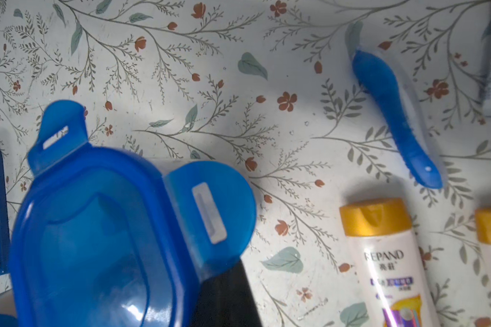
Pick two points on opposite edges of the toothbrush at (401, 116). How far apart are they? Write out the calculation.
Physical span ≈ 2.5 cm
Endpoints: (387, 124), (418, 107)
Apparent span = √((418 − 387)² + (124 − 107)²) = 35 px
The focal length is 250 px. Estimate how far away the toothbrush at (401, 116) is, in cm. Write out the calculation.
Distance = focal length × physical span ÷ apparent span = 250 × 2.5 ÷ 35 = 17.9 cm
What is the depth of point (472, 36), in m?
0.18
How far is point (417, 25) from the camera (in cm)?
19.1
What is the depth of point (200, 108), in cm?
24.5
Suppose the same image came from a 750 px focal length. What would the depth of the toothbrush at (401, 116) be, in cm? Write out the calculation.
Distance = focal length × physical span ÷ apparent span = 750 × 2.5 ÷ 35 = 53.6 cm
